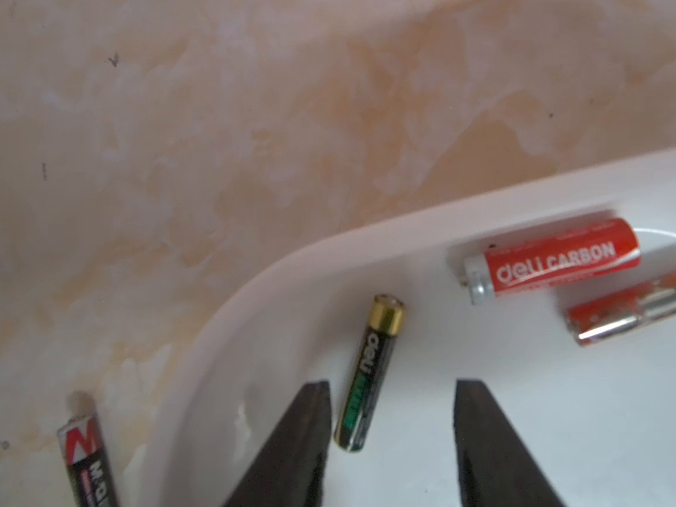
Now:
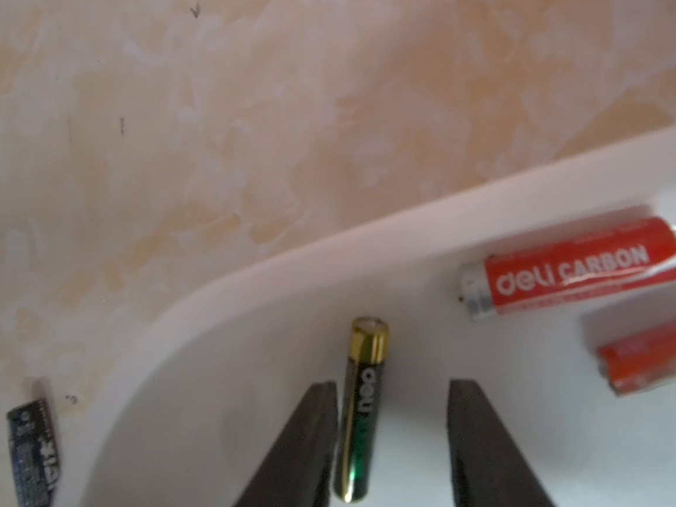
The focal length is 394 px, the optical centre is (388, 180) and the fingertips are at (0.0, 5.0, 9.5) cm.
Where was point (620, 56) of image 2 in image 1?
[474, 87]
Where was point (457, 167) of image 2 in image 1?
[357, 183]
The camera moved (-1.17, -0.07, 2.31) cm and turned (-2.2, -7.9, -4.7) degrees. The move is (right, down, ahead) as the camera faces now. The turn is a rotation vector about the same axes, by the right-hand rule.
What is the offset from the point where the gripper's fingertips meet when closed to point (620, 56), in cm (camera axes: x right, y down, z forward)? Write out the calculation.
Match in image 1: (474, 87)
Lens distortion: small
Without the rotation = (474, 87) rotated by (2.2, 7.9, 4.7) degrees = (543, 77)
Parallax in x = 543 - 620 = -77 px
Pixels from centre = 543 - 388 = 155 px
Depth = (focal length * move right - pixels from centre * move ahead) / parallax = (394 * (-1.17) - 155 * 2.31) / (-77) = (-460.98 - 358.05) / (-77) = -819.03 / (-77) = 10.6 cm
Right of the camera ~ 6.2 cm
Down from the camera ~ -3.1 cm
From the fingertips = (right, down, depth) - fingertips = (6.2, -3.1, 10.6) - (0.0, 5.0, 9.5) = (6.2, -8.1, 1.1) cm
Between the fingers? no
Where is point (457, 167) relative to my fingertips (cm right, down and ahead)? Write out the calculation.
Match in image 1: (357, 183)
Lens distortion: small
Without the rotation = (357, 183) rotated by (2.2, 7.9, 4.7) degrees = (412, 168)
Parallax in x = 412 - 457 = -45 px
Pixels from centre = 412 - 388 = 24 px
Depth = (focal length * move right - pixels from centre * move ahead) / parallax = (394 * (-1.17) - 24 * 2.31) / (-45) = (-460.98 - 55.44) / (-45) = -516.42 / (-45) = 11.5 cm
Right of the camera = (x - centre x) * depth / focal length = (457 - 388) * 11.5 / 394 = 2.0 cm
Down from the camera = (y - centre y) * depth / focal length = (167 - 180) * 11.5 / 394 = -0.4 cm
From the fingertips = (right, down, depth) - fingertips = (2.0, -0.4, 11.5) - (0.0, 5.0, 9.5) = (2.0, -5.4, 2.0) cm
Between the fingers? no
